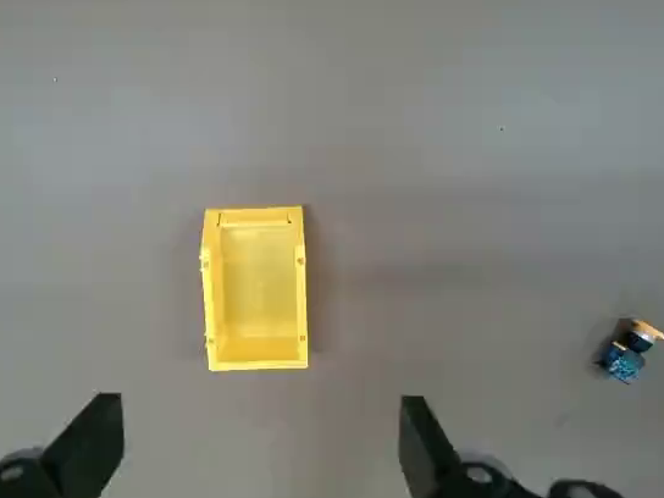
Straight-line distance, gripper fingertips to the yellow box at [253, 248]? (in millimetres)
About 437 millimetres from the yellow box at [253, 248].

